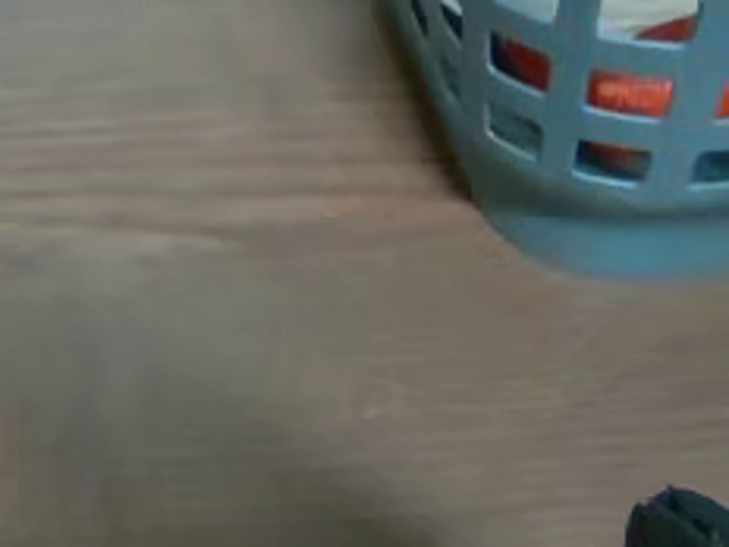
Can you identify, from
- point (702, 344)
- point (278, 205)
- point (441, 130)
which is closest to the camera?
point (702, 344)

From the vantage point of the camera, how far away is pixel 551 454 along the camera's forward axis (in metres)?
0.27

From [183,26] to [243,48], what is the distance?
0.097 ft

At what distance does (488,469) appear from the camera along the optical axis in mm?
269

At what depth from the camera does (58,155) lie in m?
0.34

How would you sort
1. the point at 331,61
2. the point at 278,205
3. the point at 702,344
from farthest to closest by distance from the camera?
1. the point at 331,61
2. the point at 278,205
3. the point at 702,344

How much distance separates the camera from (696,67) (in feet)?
0.80

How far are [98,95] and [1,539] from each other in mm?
179

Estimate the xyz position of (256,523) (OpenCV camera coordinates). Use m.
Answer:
(-0.027, 0.060, 0.254)

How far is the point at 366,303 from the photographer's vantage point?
304 mm

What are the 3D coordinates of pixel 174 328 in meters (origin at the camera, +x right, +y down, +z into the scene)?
(-0.055, 0.016, 0.293)

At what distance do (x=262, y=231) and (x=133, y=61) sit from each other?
0.11 meters

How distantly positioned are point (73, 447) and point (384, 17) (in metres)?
0.22

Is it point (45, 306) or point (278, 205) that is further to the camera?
point (278, 205)

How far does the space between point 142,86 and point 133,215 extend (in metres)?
0.07

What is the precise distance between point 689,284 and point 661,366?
3.3cm

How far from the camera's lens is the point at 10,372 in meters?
0.28

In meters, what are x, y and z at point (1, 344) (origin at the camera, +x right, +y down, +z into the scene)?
(-0.105, 0.021, 0.285)

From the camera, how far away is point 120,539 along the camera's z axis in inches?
9.75

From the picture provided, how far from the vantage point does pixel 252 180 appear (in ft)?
1.11

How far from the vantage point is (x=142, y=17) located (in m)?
0.40

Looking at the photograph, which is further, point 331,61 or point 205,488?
point 331,61
